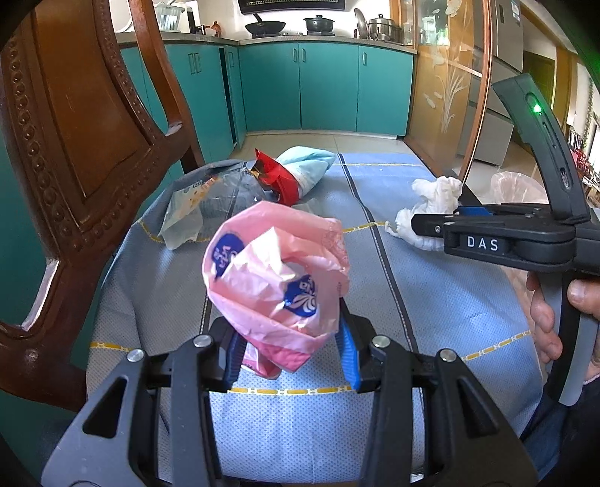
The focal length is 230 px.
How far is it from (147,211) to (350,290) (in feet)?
0.786

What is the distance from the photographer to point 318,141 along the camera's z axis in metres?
1.504

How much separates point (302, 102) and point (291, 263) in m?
1.700

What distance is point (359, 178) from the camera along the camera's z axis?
1.026 ft

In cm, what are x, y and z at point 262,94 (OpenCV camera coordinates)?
(-20.6, -105.8, 140.4)

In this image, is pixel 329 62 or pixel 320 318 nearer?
pixel 320 318

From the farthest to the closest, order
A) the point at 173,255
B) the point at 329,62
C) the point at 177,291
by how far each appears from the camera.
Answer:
the point at 329,62, the point at 173,255, the point at 177,291

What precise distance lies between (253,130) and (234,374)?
1.809 metres

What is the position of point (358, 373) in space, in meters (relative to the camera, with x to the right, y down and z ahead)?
(0.022, 0.043, 0.064)

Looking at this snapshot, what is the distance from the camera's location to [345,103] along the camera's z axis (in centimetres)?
142.5

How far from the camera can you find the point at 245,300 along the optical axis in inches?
3.10

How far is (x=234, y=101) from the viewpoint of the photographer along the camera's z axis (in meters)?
1.232

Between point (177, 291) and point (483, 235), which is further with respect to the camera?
point (177, 291)

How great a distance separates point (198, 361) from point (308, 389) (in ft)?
0.325

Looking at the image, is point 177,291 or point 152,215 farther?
point 152,215

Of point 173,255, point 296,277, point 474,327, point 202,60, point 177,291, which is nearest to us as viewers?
point 296,277

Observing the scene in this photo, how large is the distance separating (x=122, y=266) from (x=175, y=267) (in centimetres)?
5.9

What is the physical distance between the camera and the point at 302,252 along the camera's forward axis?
3.24 inches

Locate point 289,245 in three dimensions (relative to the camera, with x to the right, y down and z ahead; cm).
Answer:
(-0.1, 0.2, 8.1)

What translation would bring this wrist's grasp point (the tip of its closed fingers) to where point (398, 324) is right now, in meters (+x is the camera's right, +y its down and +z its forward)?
(0.084, 0.030, 0.027)

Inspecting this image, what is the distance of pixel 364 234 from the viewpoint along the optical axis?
0.229m

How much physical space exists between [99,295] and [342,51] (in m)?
1.751

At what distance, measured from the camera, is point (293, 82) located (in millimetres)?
1342

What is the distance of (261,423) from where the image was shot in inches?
4.48

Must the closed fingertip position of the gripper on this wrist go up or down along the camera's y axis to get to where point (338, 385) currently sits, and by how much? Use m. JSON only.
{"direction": "down", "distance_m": 0.063}

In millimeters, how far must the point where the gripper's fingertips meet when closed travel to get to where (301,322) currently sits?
53

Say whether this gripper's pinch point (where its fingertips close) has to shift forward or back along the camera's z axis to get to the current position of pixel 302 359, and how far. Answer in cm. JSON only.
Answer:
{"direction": "back", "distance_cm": 4.9}
